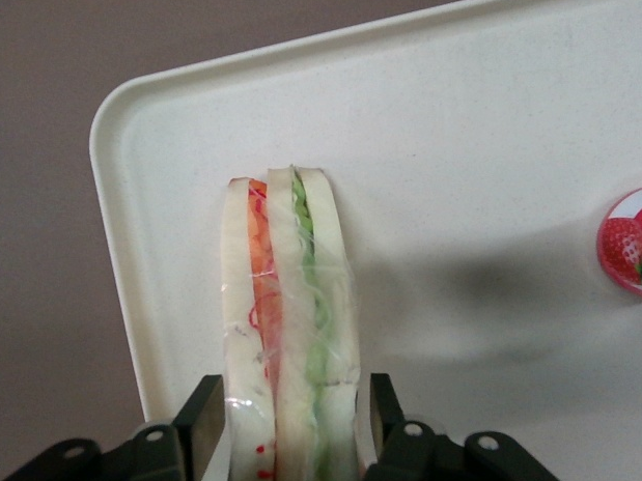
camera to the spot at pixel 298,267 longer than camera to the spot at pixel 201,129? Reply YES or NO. NO
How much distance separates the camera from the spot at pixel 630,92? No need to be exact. approximately 173 mm
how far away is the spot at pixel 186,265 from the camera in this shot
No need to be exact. approximately 206 mm
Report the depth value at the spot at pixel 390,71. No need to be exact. approximately 186 mm
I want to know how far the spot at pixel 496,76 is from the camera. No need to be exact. approximately 180 mm
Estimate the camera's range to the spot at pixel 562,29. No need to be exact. approximately 174 mm
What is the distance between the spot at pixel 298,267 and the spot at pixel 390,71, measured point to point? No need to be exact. approximately 103 mm
